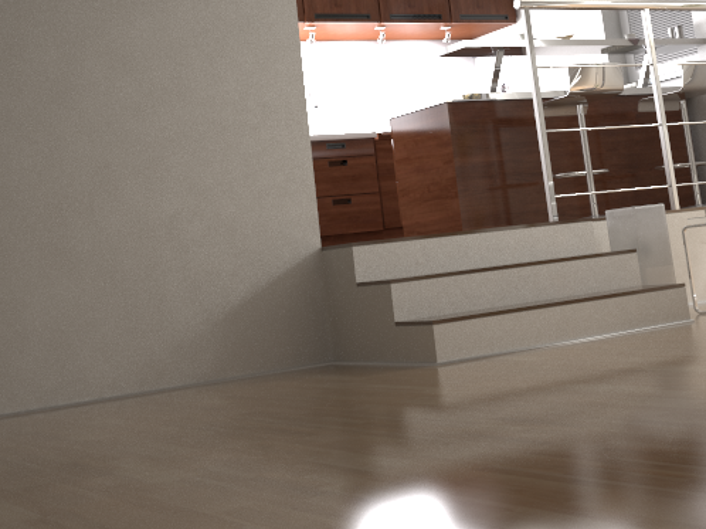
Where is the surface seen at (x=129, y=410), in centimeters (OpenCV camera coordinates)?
(-70, 45, 410)

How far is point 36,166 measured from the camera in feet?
14.7

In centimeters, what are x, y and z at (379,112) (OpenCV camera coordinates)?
(20, -115, 944)

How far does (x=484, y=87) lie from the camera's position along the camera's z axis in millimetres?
9830

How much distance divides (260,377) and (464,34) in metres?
5.48

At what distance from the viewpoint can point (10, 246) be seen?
444 centimetres

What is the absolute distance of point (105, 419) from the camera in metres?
3.92

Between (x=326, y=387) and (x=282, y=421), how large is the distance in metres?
0.77

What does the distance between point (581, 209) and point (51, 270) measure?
148 inches

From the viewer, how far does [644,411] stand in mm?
2707

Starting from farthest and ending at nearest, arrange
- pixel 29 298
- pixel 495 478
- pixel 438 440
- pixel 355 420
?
pixel 29 298
pixel 355 420
pixel 438 440
pixel 495 478

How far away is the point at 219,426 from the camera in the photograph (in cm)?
338

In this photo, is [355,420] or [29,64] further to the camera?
[29,64]

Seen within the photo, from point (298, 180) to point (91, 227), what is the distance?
0.86 metres

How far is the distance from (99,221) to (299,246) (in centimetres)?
82

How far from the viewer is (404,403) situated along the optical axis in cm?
339

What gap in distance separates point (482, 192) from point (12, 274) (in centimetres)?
324

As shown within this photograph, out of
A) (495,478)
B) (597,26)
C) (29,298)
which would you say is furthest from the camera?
(597,26)

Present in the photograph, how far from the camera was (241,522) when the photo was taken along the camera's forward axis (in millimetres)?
2052

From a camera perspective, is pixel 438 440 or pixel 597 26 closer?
pixel 438 440

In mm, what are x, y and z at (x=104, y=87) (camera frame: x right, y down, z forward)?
(-931, -657, 4628)

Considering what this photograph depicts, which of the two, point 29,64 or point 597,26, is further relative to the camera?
point 597,26

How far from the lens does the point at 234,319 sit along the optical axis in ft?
15.9
